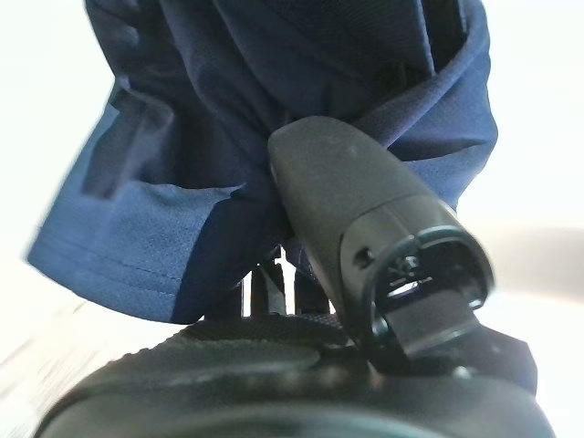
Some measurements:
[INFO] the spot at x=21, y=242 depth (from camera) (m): 0.37
